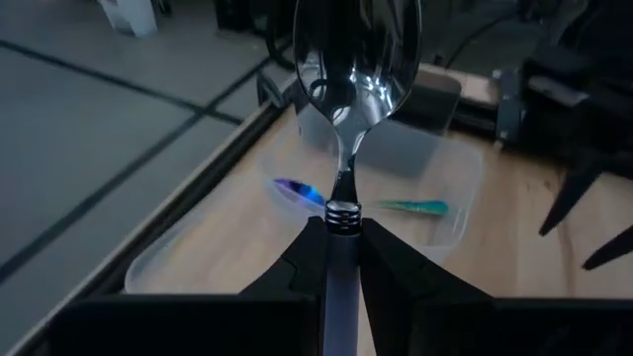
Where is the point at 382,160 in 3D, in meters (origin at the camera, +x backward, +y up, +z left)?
(-0.399, 0.025, -0.079)

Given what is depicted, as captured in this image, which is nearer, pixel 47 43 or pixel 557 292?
pixel 557 292

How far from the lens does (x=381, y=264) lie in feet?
0.254

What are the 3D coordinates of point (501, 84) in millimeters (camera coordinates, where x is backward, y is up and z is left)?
(-526, 160, -304)

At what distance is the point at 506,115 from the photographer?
0.467 metres

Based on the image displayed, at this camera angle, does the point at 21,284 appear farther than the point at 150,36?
No

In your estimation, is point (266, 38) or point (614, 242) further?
point (266, 38)

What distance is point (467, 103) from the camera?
49.3 centimetres

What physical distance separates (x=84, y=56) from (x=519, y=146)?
9.341 ft

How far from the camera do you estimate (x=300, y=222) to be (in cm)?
35.0

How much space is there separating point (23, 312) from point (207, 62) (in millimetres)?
1786

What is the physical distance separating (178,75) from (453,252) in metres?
2.262

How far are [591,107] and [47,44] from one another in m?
3.272

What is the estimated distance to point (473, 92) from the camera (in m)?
0.525

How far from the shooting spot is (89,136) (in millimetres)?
1680

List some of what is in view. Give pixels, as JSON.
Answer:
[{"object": "clear tray", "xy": [199, 251]}, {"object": "silver spoon", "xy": [356, 69]}]

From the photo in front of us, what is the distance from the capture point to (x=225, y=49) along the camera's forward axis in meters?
2.419

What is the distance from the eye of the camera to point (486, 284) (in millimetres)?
310
